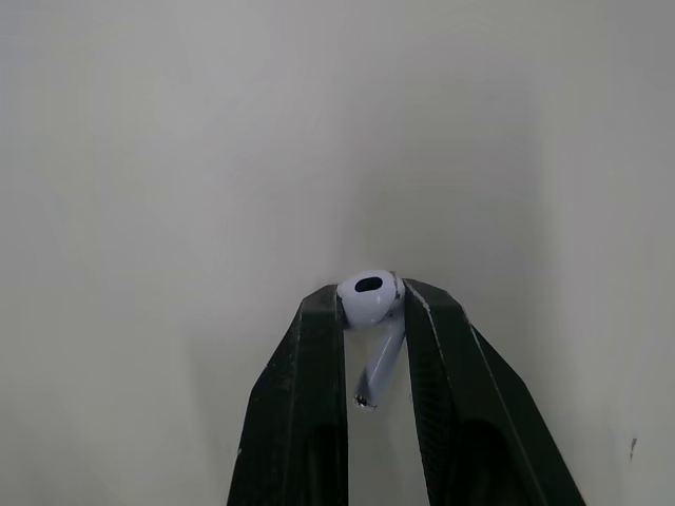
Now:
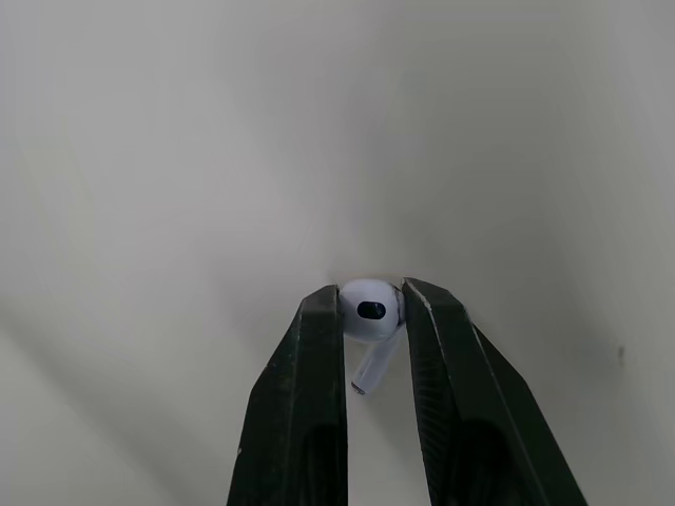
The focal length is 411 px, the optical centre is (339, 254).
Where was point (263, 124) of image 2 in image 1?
[358, 102]
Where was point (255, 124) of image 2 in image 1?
[351, 99]
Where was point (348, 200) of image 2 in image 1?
[412, 202]
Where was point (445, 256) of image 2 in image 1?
[485, 288]
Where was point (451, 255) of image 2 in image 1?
[492, 289]
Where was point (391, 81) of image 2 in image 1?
[488, 106]
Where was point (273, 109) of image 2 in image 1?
[373, 91]
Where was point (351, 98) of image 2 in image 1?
[448, 108]
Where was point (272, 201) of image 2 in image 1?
[338, 178]
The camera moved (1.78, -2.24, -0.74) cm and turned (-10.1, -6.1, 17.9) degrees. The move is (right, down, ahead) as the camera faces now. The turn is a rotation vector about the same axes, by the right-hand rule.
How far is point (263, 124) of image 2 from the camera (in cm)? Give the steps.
Same point in image 1: (358, 102)
Lens distortion: small
Corrected for the turn = (358, 102) rotated by (10.1, 6.1, -17.9) degrees = (341, 8)
Shift in y = 8 − 124 = -116 px
Pixels from centre = 8 − 254 = -246 px
Depth = (focal length × move down − pixels from centre × move ahead) ÷ shift = (411 × (-2.24) − (-246) × (-0.74)) ÷ (-116) = (-920.64 − 182.04) ÷ (-116) = -1102.68 ÷ (-116) = 9.5 cm
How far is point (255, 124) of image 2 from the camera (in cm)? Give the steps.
Same point in image 1: (351, 99)
Lens distortion: small
Corrected for the turn = (351, 99) rotated by (10.1, 6.1, -17.9) degrees = (333, 7)
Shift in y = 7 − 124 = -117 px
Pixels from centre = 7 − 254 = -247 px
Depth = (focal length × move down − pixels from centre × move ahead) ÷ shift = (411 × (-2.24) − (-247) × (-0.74)) ÷ (-117) = (-920.64 − 182.78) ÷ (-117) = -1103.42 ÷ (-117) = 9.4 cm
